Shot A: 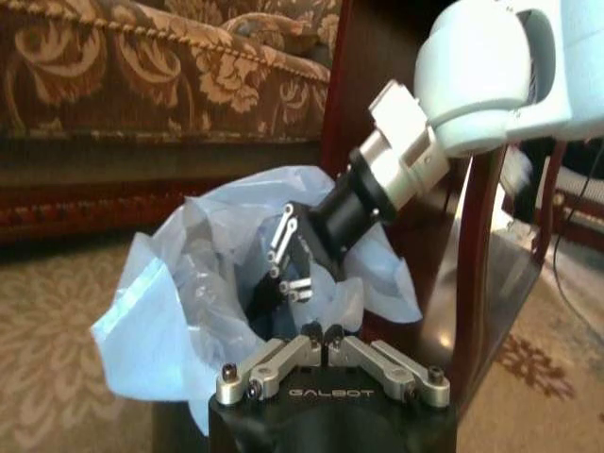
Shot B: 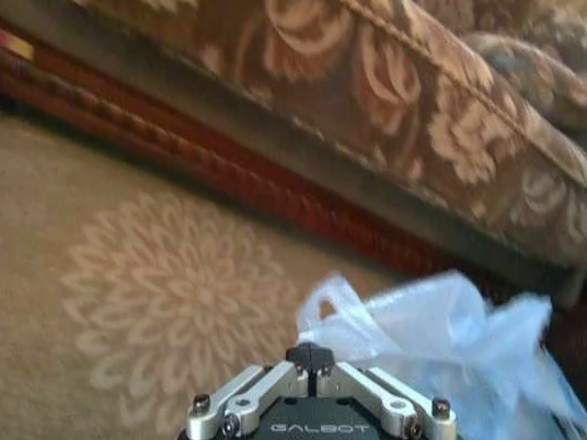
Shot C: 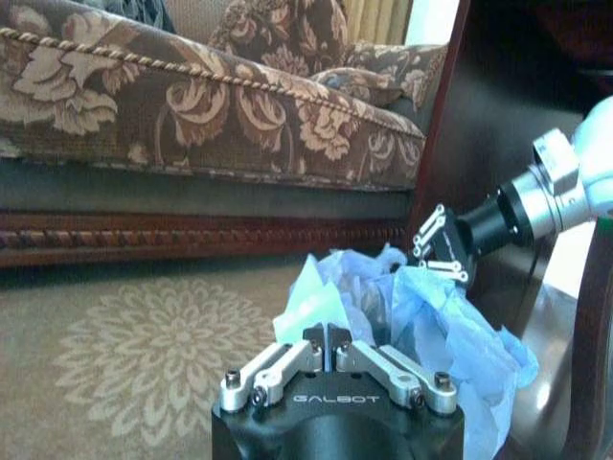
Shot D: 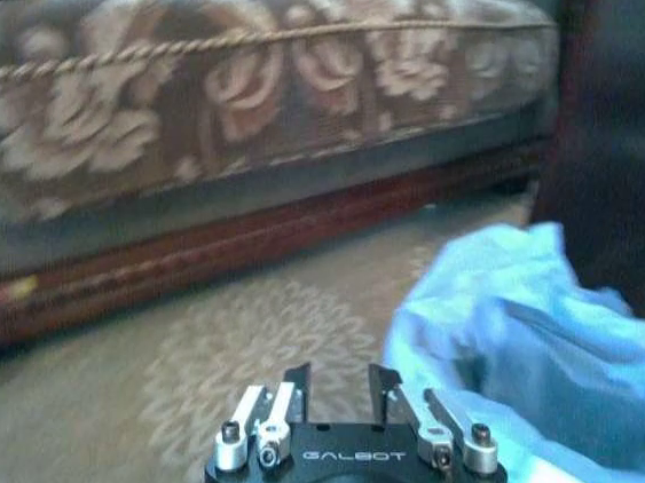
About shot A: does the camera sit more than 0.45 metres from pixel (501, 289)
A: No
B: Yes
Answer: B
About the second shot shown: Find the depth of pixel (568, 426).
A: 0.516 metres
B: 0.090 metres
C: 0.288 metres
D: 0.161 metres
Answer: C
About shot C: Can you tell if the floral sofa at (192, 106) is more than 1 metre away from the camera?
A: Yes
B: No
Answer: B
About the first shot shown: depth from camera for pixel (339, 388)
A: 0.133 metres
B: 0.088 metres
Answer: A
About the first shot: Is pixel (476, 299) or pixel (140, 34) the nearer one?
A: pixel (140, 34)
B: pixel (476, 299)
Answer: B
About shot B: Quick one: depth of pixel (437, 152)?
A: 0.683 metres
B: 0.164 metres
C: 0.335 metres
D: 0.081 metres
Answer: A
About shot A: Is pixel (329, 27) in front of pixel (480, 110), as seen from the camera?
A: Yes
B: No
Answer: B
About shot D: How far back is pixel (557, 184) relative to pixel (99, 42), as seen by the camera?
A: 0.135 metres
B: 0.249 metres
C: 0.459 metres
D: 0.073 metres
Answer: A
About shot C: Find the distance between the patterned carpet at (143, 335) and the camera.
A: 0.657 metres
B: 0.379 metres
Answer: A
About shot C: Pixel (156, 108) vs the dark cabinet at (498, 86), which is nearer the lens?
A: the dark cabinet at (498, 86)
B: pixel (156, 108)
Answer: B
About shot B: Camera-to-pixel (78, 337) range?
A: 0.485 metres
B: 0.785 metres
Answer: A
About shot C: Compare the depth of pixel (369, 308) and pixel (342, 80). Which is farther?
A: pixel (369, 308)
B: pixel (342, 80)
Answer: B
